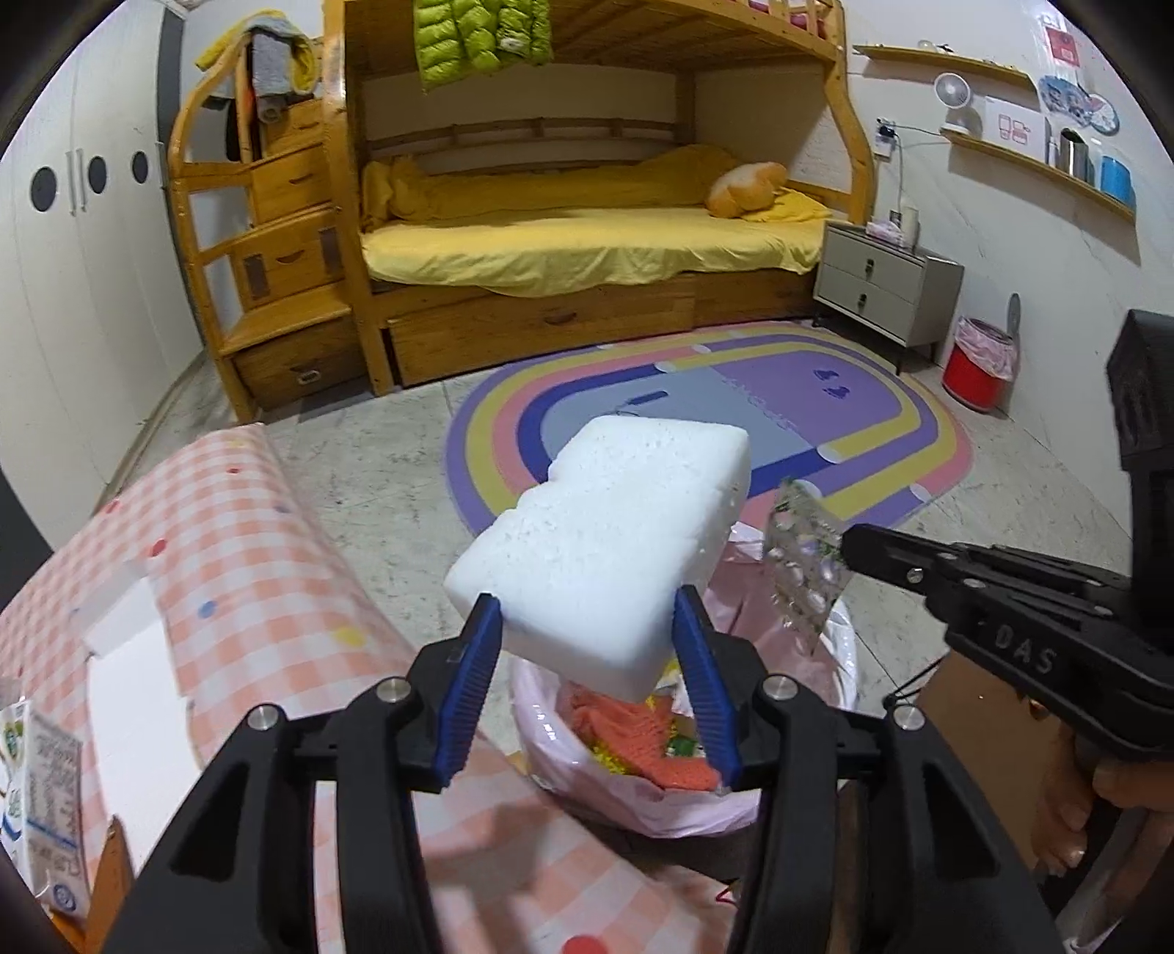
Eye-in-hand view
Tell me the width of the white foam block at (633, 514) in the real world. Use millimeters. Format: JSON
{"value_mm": 65}
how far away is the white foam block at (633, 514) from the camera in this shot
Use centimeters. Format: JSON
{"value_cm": 13.2}
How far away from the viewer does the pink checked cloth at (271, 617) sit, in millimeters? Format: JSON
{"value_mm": 165}
